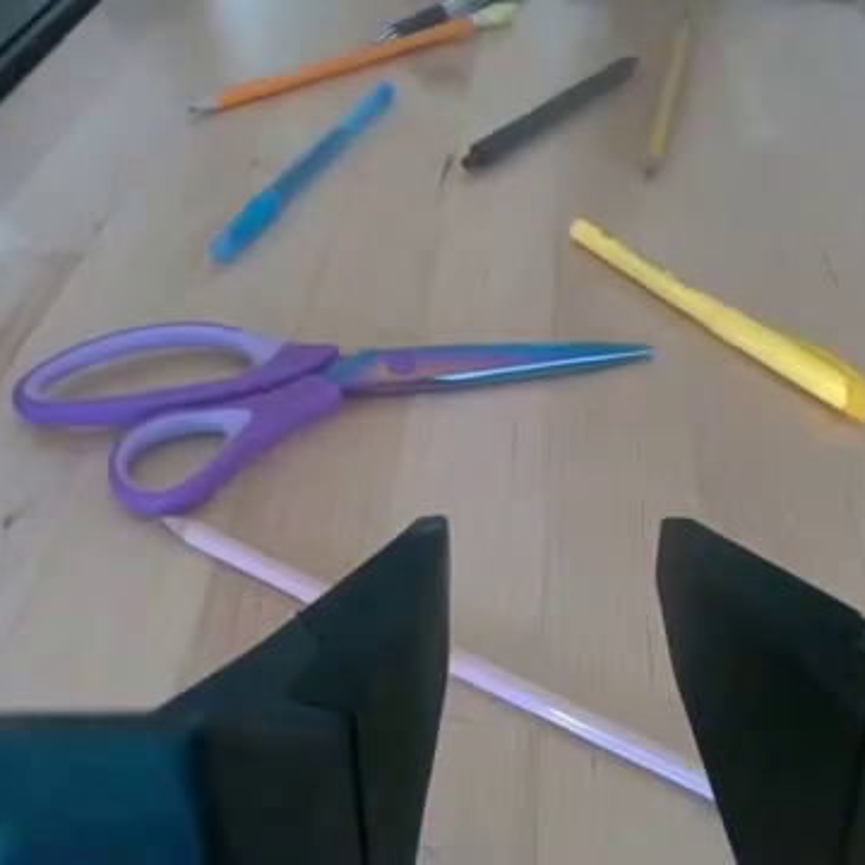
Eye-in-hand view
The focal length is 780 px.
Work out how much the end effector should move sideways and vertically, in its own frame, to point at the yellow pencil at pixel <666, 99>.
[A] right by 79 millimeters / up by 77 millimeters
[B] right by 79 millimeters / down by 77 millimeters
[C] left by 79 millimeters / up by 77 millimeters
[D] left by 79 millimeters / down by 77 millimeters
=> A
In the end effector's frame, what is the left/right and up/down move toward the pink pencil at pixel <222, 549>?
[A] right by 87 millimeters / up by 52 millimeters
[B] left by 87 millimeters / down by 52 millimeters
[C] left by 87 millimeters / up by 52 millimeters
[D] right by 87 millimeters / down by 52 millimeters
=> B
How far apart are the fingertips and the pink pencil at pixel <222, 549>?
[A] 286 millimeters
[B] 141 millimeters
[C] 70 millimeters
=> B
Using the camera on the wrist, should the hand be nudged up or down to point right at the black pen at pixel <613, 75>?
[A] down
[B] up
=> B
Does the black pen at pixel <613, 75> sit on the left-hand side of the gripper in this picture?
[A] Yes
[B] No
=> B
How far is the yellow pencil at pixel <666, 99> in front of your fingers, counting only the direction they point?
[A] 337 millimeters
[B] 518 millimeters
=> A
